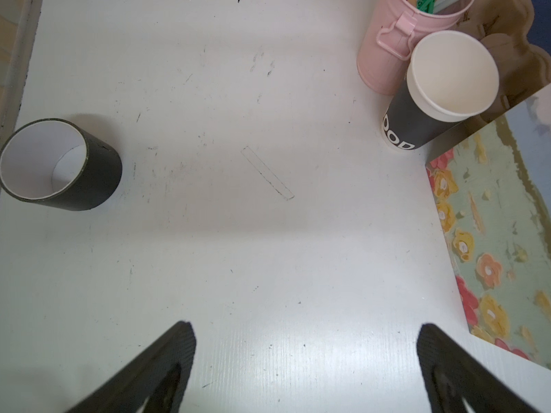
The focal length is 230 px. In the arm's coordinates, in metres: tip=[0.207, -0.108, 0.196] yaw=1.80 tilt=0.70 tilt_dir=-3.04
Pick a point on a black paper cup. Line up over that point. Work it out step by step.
Black paper cup: pixel (58, 168)
Going straight down, the gripper lands at: (287, 289)
Error right in the image ≈ -0.284 m
Error up in the image ≈ 0.136 m
Image right, in the arm's axes = (cos(yaw), sin(yaw)) = (cos(1.80), sin(1.80)) = (-0.227, 0.974)
Image up, in the arm's axes = (-sin(yaw), cos(yaw)) = (-0.974, -0.227)
Move = error right * image right + error up * image up = -0.284 * (-0.227, 0.974) + 0.136 * (-0.974, -0.227) = (-0.068, -0.307) m
New position = tip + move = (0.207, -0.108) + (-0.068, -0.307) = (0.139, -0.415) m
Distance to move = sqrt((-0.068)^2 + (-0.307)^2) = 0.314 m
Lined up before moving (within 0.02 m)? 0.314 >= 0.02, so no
